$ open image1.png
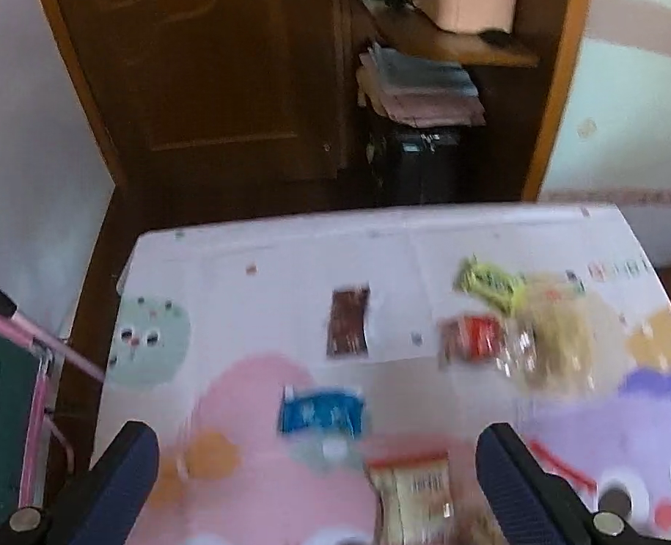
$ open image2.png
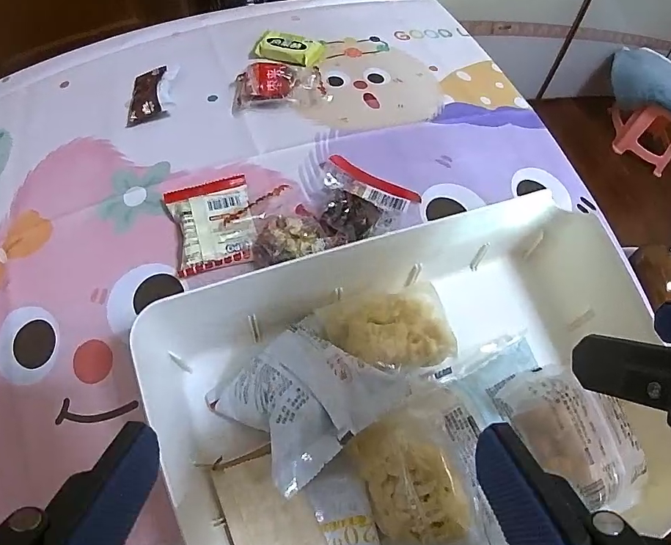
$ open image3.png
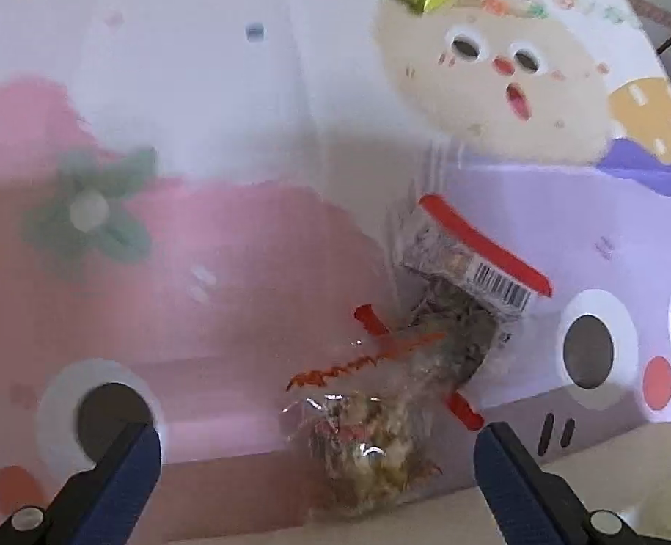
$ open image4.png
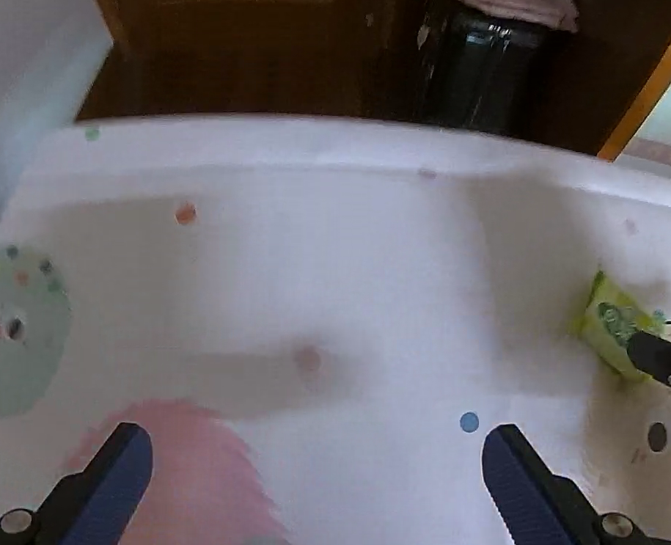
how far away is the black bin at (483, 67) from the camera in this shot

872 mm.

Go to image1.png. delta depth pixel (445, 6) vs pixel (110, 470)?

733 mm.

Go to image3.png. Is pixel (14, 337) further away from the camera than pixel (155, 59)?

No.

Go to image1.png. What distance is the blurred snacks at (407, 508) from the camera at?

322 mm.

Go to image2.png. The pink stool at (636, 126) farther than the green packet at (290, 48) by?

892 mm.

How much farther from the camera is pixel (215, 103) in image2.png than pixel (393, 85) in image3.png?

188 mm.

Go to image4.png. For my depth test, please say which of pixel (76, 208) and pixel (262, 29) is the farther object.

Pixel (262, 29).

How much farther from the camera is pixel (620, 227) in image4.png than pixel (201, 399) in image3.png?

77 mm.

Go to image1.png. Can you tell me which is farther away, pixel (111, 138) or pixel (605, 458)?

Pixel (111, 138).

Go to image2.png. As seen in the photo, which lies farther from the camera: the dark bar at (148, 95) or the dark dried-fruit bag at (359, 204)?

The dark bar.

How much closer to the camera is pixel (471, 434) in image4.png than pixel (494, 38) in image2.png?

961 mm.

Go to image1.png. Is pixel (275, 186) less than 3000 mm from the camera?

Yes.

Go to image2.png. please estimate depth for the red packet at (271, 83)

404 mm.

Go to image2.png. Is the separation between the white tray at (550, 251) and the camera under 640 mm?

Yes.

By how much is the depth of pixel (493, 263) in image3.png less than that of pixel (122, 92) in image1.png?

1093 mm.

